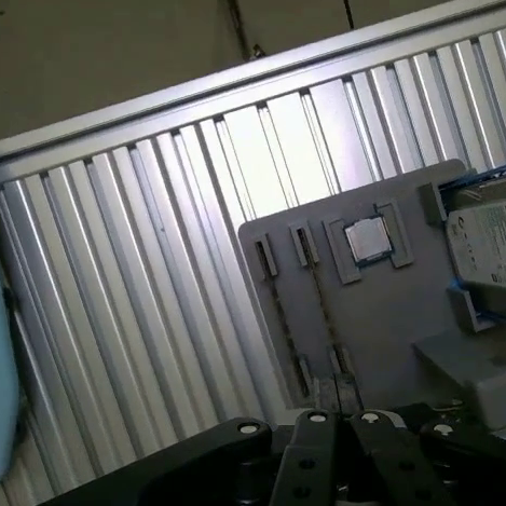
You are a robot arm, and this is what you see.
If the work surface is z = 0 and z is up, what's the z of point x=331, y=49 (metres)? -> 0.000
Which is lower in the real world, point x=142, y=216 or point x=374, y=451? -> point x=142, y=216
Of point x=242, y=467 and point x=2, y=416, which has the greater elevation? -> point x=242, y=467
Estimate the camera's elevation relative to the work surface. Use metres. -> 0.375
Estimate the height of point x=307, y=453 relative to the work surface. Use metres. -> 0.283
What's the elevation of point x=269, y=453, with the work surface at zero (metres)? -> 0.269
